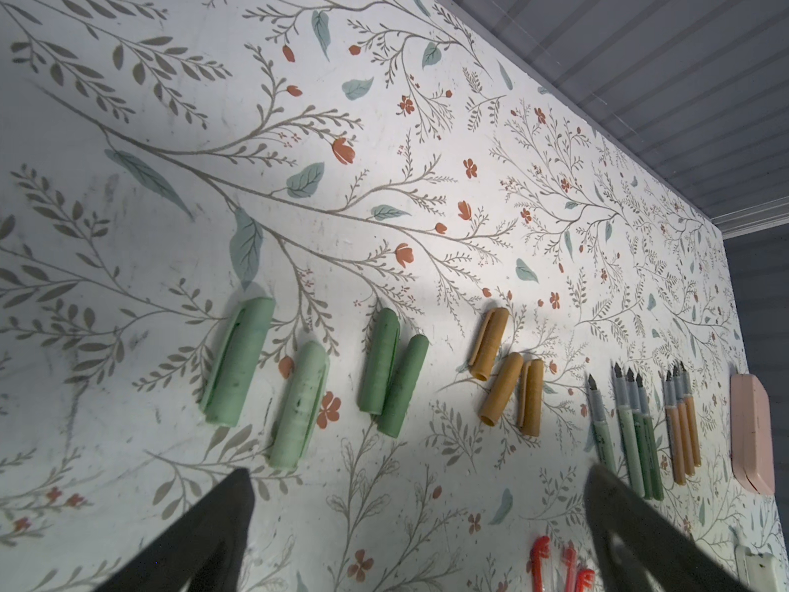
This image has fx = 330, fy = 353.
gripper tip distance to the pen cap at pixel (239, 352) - 104 mm
